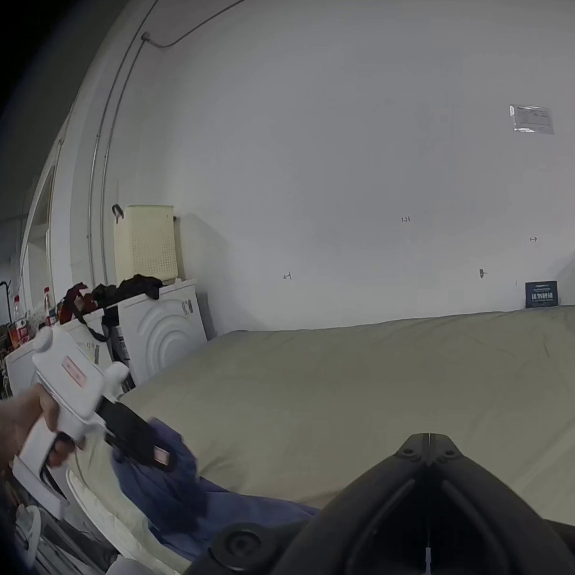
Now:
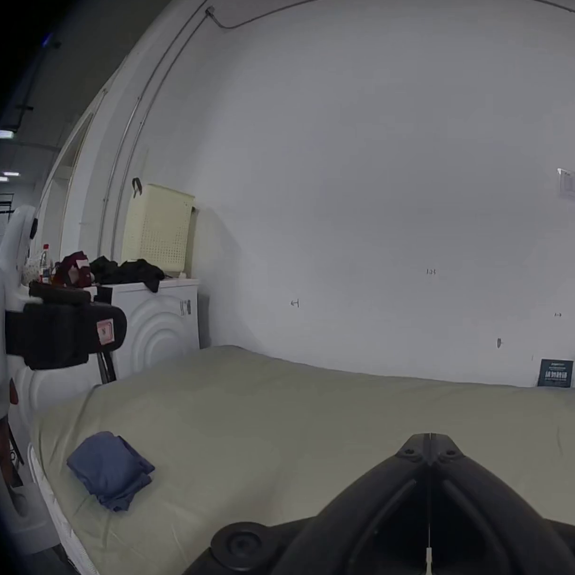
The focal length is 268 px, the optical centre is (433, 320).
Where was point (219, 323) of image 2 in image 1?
[221, 314]
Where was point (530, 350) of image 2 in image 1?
[512, 275]
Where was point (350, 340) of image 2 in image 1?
[344, 297]
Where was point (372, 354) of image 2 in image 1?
[366, 306]
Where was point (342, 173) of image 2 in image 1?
[306, 149]
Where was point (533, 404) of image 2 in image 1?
[520, 321]
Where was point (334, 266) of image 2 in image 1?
[316, 234]
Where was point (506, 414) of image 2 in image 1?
[494, 332]
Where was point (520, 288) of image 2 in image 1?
[492, 220]
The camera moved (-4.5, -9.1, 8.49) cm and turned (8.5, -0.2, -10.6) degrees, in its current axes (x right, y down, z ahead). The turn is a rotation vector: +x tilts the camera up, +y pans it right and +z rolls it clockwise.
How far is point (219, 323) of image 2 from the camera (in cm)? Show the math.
In image 1: (221, 314)
Lens distortion: too large to triangulate
Depth ≈ 119.3 cm
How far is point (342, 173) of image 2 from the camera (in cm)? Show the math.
In image 1: (306, 149)
Lens distortion: too large to triangulate
Depth ≈ 109.5 cm
